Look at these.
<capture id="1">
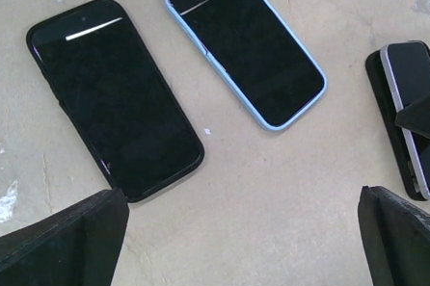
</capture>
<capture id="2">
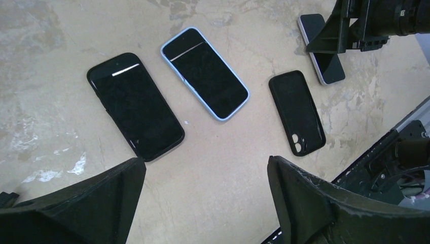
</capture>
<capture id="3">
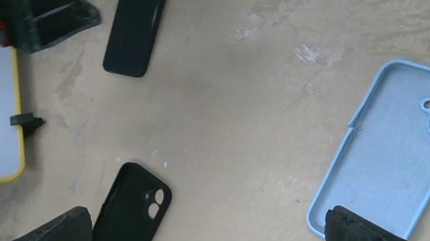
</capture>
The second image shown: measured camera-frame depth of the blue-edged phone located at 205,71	34.6 cm
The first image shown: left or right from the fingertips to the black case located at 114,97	left
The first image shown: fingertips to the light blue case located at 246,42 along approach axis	21.0 cm
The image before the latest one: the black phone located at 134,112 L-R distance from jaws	11.0 cm to the left
